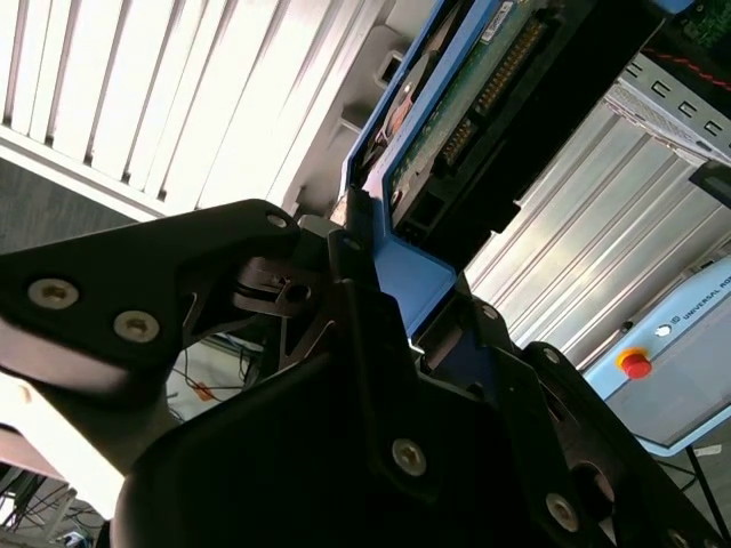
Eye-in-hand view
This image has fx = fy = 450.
Query: dist the spot at pixel (x=67, y=146) to the spot at pixel (x=669, y=182)?
A. 0.316 m B. 0.621 m C. 2.403 m D. 1.222 m
Result: B
Query: The spot at pixel (x=408, y=204) nearer to the lens than the spot at pixel (x=669, y=182)?
A. Yes B. No
Result: A
Query: The spot at pixel (x=67, y=146) is it farther from camera than the spot at pixel (x=618, y=313)?
A. No B. Yes
Result: A
Query: Please tell me whether the spot at pixel (x=194, y=440) or the spot at pixel (x=649, y=328) is farther from the camera.
A. the spot at pixel (x=194, y=440) B. the spot at pixel (x=649, y=328)
Result: B
Query: Depth reading at the spot at pixel (x=161, y=42)?
A. 0.407 m B. 0.267 m C. 0.621 m D. 0.948 m
Result: A
